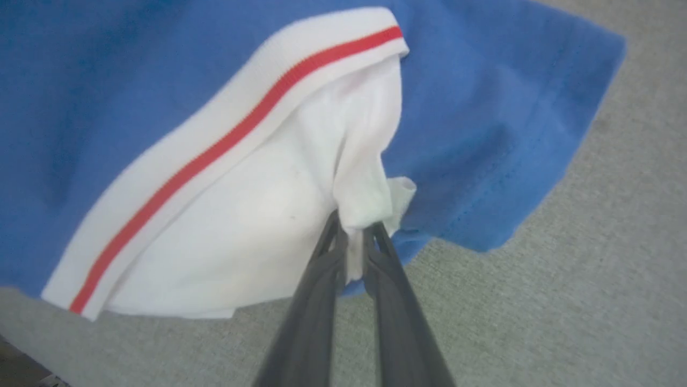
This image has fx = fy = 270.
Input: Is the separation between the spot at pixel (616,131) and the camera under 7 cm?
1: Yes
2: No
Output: 2
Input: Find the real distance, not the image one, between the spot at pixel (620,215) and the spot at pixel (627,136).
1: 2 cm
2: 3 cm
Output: 2
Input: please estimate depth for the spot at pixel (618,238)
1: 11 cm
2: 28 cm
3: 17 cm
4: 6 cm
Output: 1
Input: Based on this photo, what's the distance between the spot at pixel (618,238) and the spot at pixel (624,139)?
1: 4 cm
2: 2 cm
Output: 1
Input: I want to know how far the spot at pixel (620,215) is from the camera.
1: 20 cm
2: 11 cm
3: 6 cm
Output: 2
